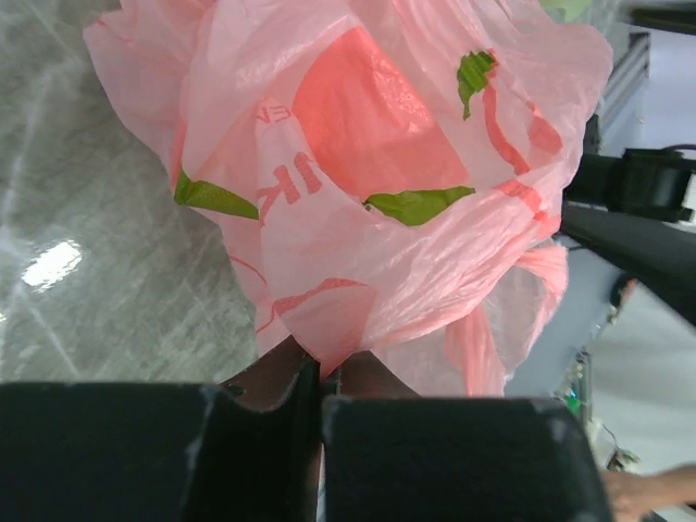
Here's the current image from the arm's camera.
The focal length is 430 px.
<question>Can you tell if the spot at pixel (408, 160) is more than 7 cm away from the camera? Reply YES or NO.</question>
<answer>YES.</answer>
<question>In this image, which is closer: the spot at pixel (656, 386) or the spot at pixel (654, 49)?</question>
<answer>The spot at pixel (654, 49).</answer>
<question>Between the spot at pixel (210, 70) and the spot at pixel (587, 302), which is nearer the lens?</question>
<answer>The spot at pixel (210, 70).</answer>
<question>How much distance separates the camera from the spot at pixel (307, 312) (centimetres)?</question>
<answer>Approx. 10.4 cm.</answer>
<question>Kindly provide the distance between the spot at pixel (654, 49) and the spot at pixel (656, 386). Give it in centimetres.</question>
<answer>Approx. 81.1 cm.</answer>
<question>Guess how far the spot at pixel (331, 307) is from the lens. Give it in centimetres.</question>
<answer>Approx. 10.4 cm.</answer>
